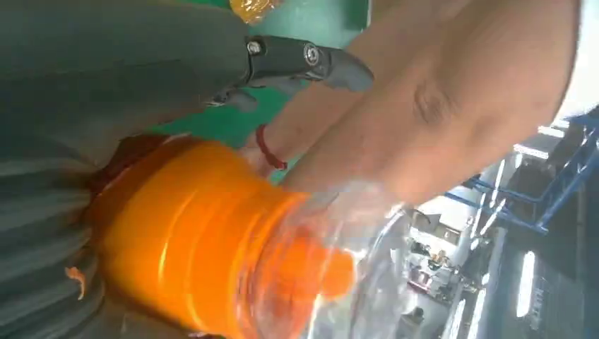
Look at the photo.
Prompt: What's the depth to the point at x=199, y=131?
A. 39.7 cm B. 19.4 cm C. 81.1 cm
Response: A. 39.7 cm

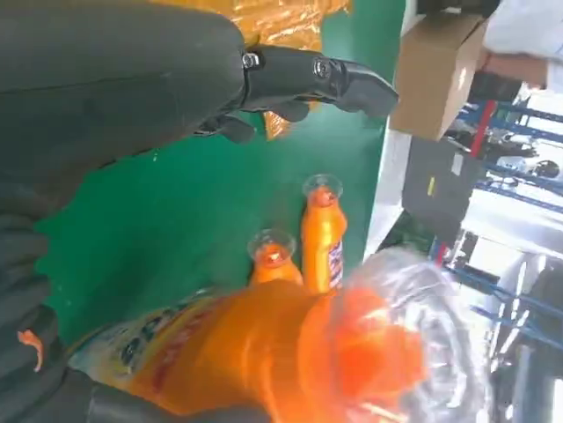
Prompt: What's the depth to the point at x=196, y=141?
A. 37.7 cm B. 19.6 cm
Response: A. 37.7 cm

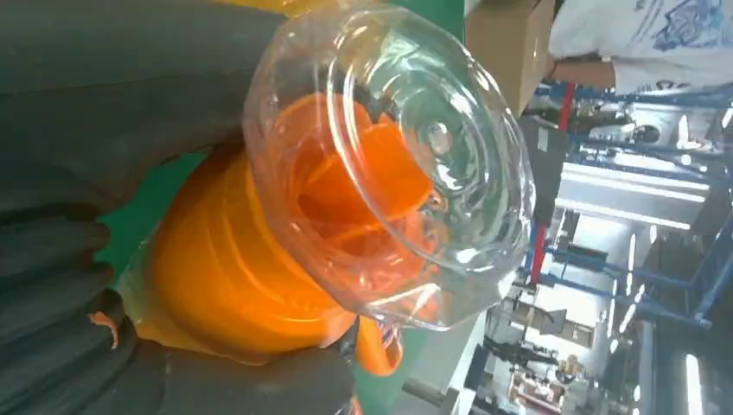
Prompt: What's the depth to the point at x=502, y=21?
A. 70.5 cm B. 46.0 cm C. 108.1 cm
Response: A. 70.5 cm

